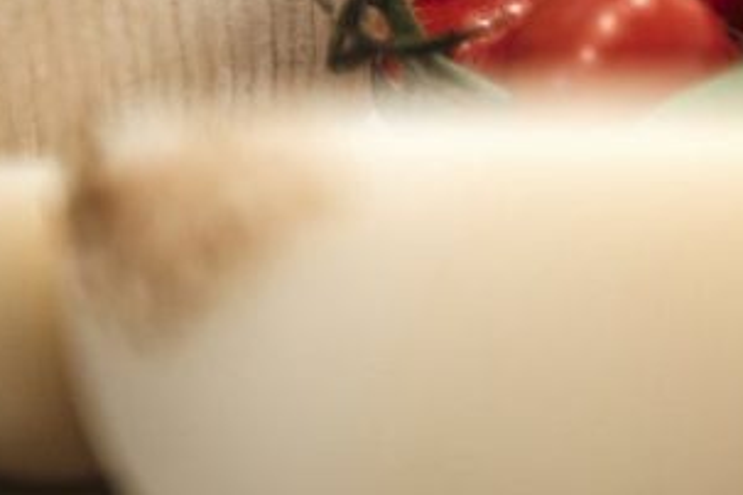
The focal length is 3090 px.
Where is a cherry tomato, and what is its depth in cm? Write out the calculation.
Pixel: (616, 33)
Endpoints: (506, 42), (727, 25)
Apparent span = √((727 − 506)² + (42 − 25)²) = 222 px
Actual span ≈ 2.9 cm
Distance = focal length × actual span ÷ apparent span = 3090 × 2.9 ÷ 222 = 40.4 cm
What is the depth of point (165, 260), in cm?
36.7
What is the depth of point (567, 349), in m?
0.36
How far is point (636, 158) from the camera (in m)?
0.36
